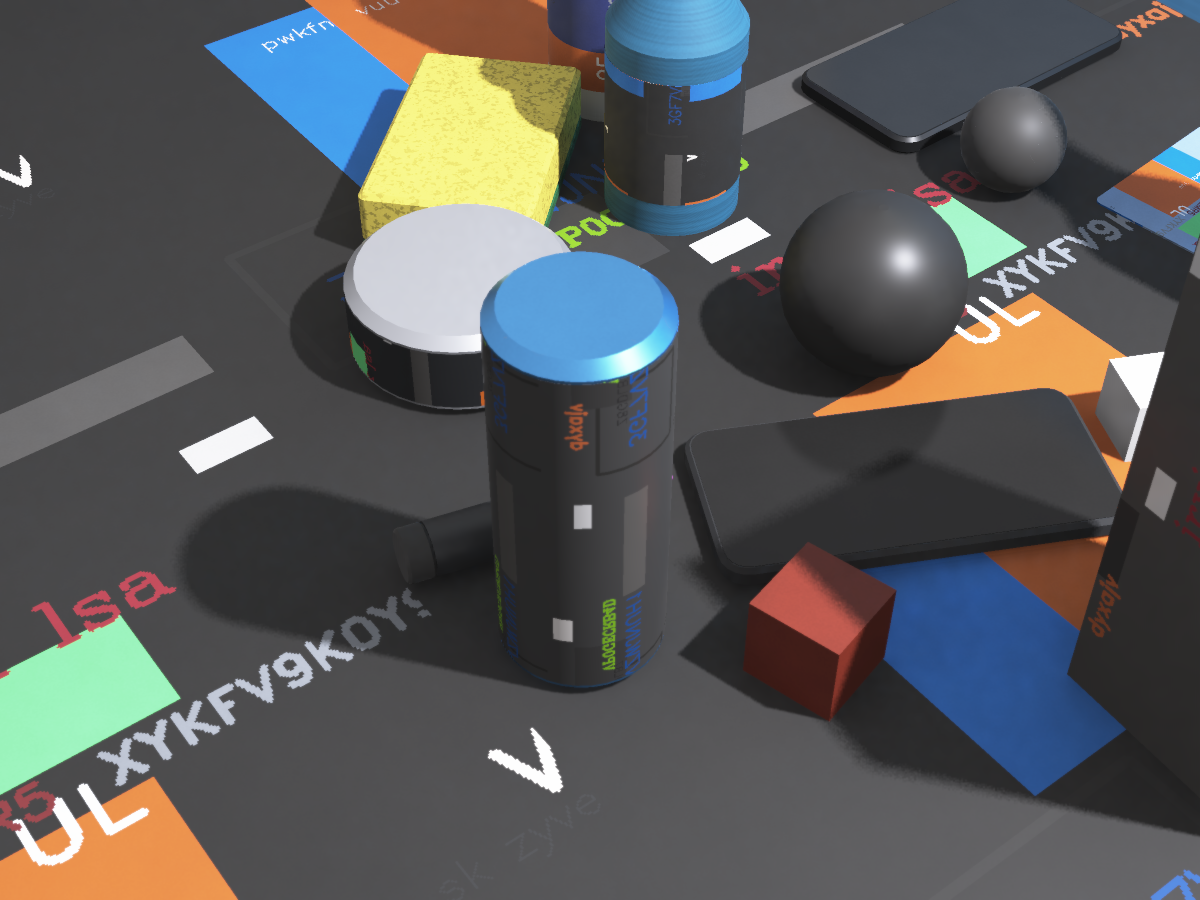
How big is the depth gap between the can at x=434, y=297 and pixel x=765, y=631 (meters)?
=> It's 0.095 meters farther away.
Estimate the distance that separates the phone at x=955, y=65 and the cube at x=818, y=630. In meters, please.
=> Best guess: 0.360 meters.
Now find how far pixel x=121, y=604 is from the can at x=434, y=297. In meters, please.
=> It's about 0.152 meters.
